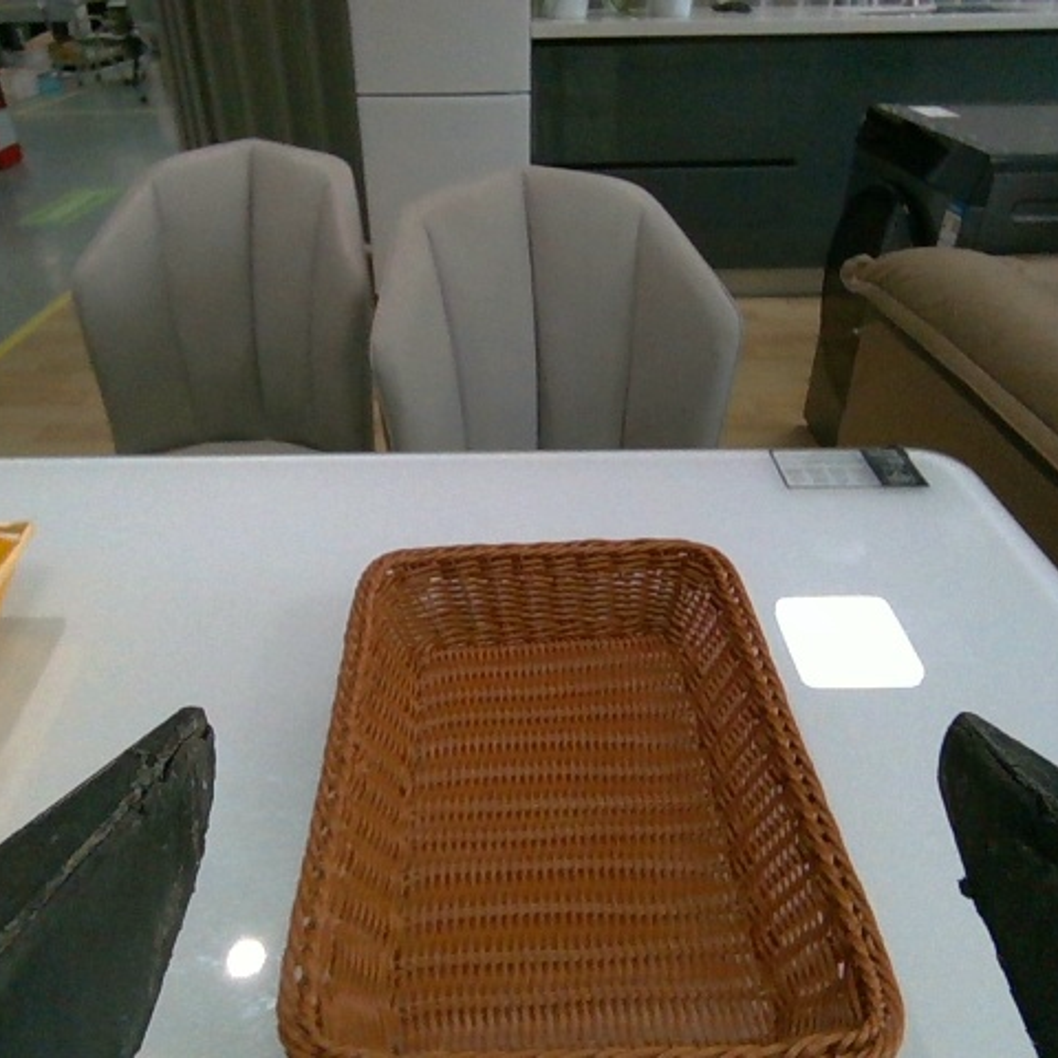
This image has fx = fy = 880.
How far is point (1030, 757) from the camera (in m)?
0.09
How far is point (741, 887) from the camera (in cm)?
44.7
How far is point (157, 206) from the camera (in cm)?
133.0
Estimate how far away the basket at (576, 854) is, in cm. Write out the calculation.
Actual size ≈ 24.4 cm
Opposite edges: (318, 799), (823, 799)
Size in pixels = 823 − 318 = 505 px
Distance from the camera = focal length × actual size / size in pixels = 880 × 24.4 / 505 = 42.5 cm
